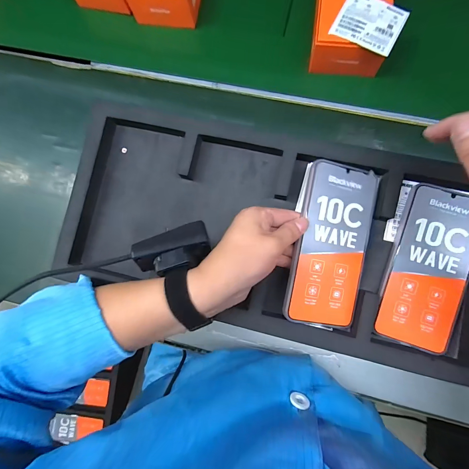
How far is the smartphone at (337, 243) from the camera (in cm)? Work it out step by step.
Edges: (343, 165), (311, 325)
Real span across the view ≈ 17.7 cm
Span in the image = √((343 − 311)² + (325 − 165)²) = 163 px
Focal length ≈ 270 px
Depth = focal length × real span / span in the image = 270 × 17.7 / 163 = 29.3 cm
